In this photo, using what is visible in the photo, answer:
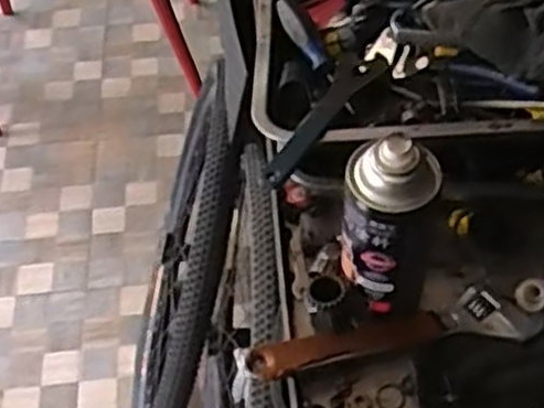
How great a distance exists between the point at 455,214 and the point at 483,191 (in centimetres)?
3.1

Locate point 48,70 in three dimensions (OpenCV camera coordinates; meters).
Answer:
(-0.566, -0.341, 2.163)

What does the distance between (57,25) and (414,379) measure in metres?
1.844

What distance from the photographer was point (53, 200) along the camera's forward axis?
184.4cm

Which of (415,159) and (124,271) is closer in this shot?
(415,159)

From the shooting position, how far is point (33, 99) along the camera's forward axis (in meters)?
2.051

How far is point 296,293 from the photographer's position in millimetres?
682

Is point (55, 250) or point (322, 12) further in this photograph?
point (55, 250)

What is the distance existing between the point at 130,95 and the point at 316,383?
1.549 metres

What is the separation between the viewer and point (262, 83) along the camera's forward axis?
27.55 inches

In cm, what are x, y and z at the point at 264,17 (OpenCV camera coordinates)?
(-0.7, -17.1, 75.8)

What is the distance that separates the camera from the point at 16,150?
1.971 meters

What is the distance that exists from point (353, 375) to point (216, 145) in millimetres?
553

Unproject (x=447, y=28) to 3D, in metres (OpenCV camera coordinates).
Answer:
(0.143, -0.143, 0.666)

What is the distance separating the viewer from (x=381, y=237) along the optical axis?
554mm

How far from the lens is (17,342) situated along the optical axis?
1.645 metres

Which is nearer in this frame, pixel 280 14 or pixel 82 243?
pixel 280 14

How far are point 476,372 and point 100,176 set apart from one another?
1369mm

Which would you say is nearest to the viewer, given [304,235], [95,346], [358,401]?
[358,401]

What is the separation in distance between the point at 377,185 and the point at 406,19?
21.8cm

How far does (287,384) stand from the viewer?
611 millimetres

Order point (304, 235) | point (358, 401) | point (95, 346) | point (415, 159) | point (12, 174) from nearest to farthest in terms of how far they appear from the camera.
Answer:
point (415, 159) < point (358, 401) < point (304, 235) < point (95, 346) < point (12, 174)

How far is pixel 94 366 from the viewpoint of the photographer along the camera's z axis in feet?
5.314
